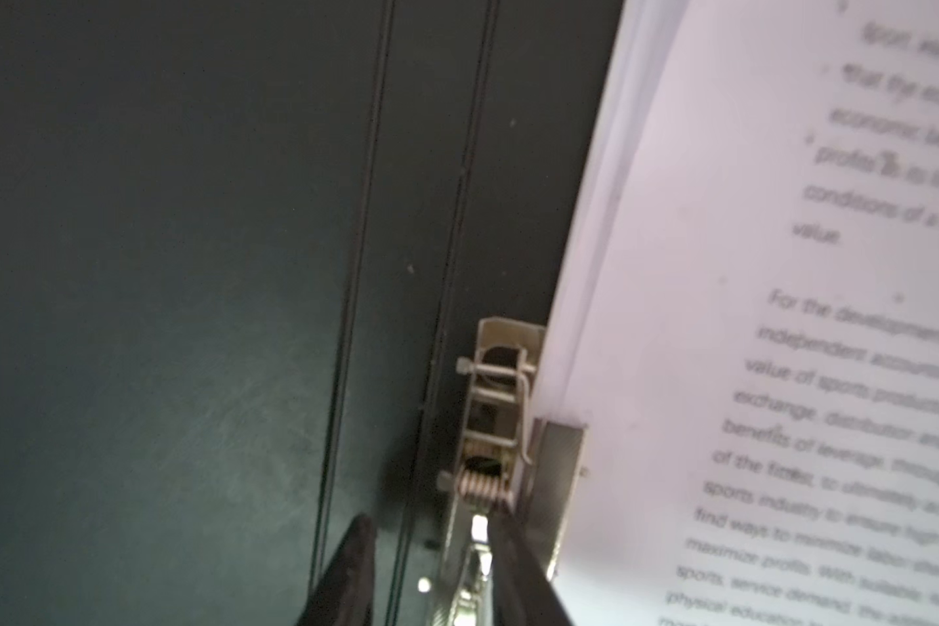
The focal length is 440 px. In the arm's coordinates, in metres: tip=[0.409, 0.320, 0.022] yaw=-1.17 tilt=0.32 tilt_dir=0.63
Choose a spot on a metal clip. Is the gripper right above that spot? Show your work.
Metal clip: at (492, 411)
Spot straight below the gripper: (427, 514)
Offset right in the picture ≈ 0.015 m
Offset up in the picture ≈ 0.024 m
Picture right, in the arm's axes = (cos(yaw), sin(yaw)) = (cos(-1.17), sin(-1.17)) = (0.390, -0.921)
Picture up, in the arm's axes = (-sin(yaw), cos(yaw)) = (0.921, 0.390)
Move = offset right * picture right + offset up * picture up = 0.015 * (0.390, -0.921) + 0.024 * (0.921, 0.390) = (0.028, -0.004) m
New position = tip + move = (0.409, 0.320) + (0.028, -0.004) = (0.437, 0.316) m
Distance to move = sqrt(0.028^2 + (-0.004)^2) = 0.028 m
Lined up (within 0.02 m)? 0.028 >= 0.02, so no
